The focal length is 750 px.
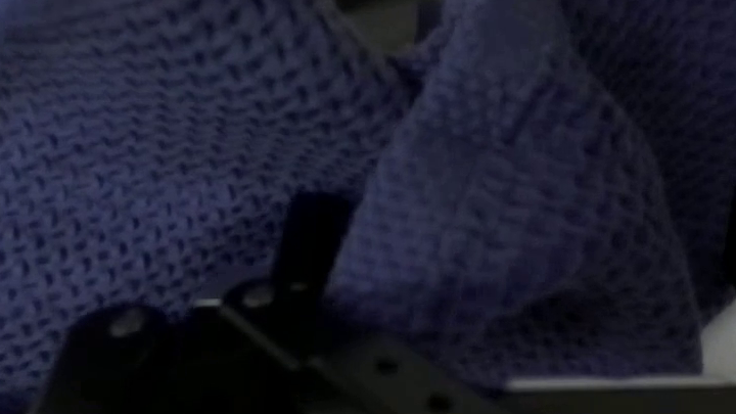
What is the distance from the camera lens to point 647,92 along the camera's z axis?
0.164 meters

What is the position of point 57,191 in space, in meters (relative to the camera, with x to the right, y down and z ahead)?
(-0.058, -0.003, 0.141)

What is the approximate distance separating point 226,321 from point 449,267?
0.034 metres

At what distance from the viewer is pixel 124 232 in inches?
5.67

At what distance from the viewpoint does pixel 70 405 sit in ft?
0.307

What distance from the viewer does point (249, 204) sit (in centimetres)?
14.4

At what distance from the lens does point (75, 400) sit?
94 millimetres

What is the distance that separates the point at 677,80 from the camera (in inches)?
6.51

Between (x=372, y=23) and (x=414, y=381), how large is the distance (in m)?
0.112

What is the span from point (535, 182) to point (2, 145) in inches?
3.74

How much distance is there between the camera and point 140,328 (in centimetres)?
10.7

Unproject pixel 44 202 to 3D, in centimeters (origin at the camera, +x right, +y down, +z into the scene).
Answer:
(-6.0, -0.1, 14.1)

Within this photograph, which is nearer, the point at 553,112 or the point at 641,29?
the point at 553,112

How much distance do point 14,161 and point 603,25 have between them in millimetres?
120

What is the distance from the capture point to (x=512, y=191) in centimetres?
11.7

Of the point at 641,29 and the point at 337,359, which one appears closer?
the point at 337,359
